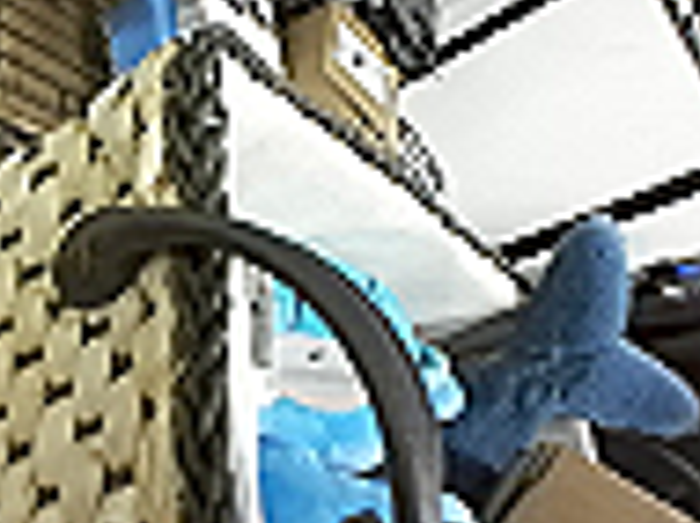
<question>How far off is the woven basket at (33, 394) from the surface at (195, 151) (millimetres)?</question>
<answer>~90 mm</answer>
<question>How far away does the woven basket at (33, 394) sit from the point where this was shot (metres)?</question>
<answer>Maybe 0.190 m.</answer>
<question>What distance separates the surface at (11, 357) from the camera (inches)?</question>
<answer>Close to 7.9 in.</answer>
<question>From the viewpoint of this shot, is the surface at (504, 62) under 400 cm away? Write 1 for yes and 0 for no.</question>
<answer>1</answer>
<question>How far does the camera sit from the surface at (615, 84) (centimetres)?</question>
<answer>Looks like 171.3 cm.</answer>
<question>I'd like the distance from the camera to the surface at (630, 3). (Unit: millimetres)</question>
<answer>It's roughly 1487 mm from the lens.</answer>
